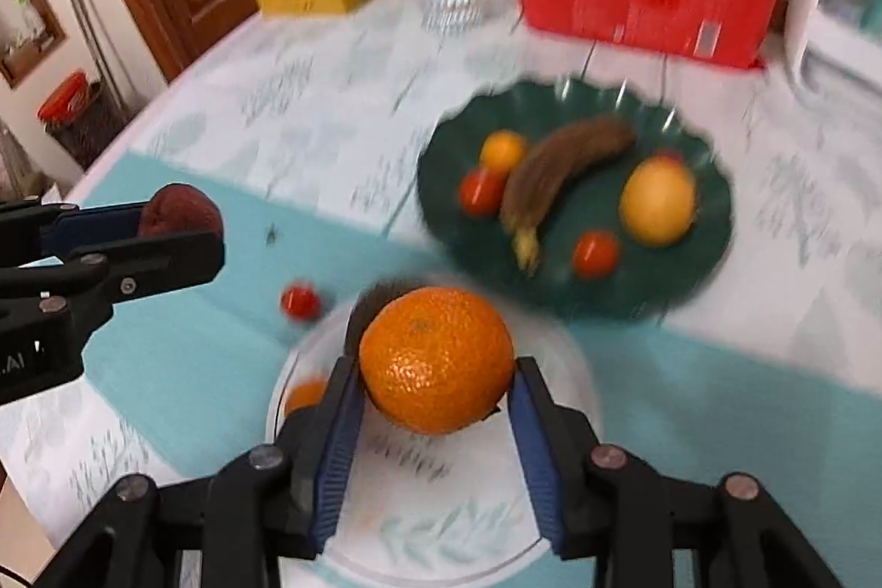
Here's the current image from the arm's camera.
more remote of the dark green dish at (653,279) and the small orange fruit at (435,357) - the dark green dish
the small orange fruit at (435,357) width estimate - 0.04m
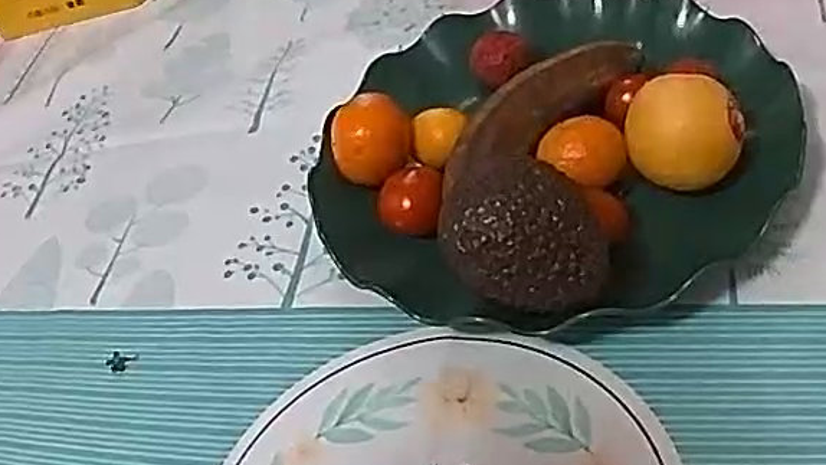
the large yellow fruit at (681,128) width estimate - 0.05m
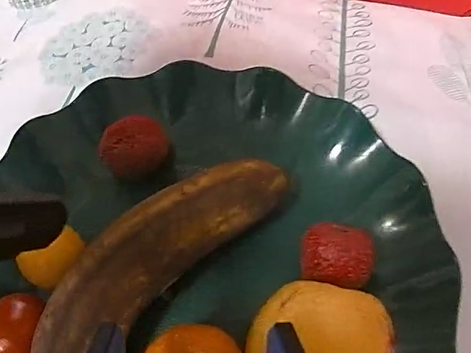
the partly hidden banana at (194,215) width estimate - 0.03m
